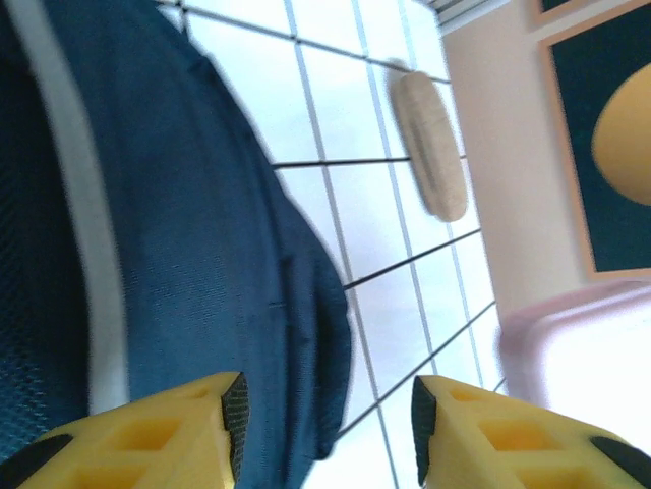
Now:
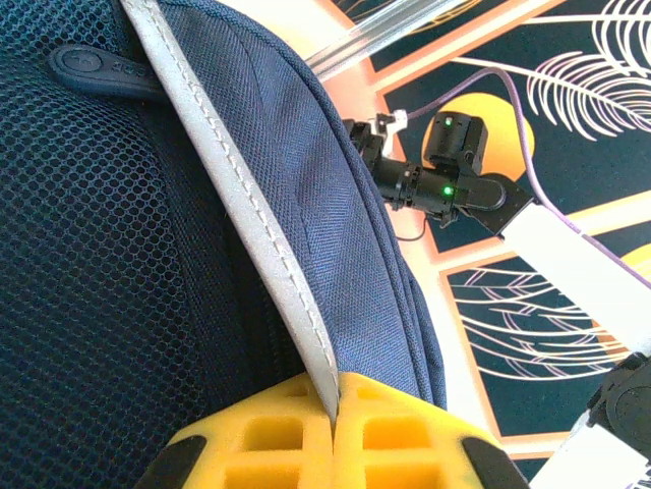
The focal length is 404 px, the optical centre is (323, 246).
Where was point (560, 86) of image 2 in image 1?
out of view
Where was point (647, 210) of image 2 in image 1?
out of view
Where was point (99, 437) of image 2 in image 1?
out of view
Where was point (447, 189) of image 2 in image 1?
out of view
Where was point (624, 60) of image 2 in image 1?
out of view
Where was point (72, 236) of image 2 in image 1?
out of view
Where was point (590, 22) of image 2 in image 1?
out of view
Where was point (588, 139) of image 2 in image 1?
out of view
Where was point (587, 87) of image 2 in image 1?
out of view
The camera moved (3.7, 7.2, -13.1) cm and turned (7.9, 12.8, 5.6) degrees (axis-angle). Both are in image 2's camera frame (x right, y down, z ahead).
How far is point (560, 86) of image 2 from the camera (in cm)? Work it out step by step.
In image 1: out of view, so can't triangulate
Depth by eye ≈ 61.7 cm
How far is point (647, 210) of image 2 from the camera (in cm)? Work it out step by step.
In image 1: out of view, so can't triangulate
Depth by eye ≈ 59.0 cm
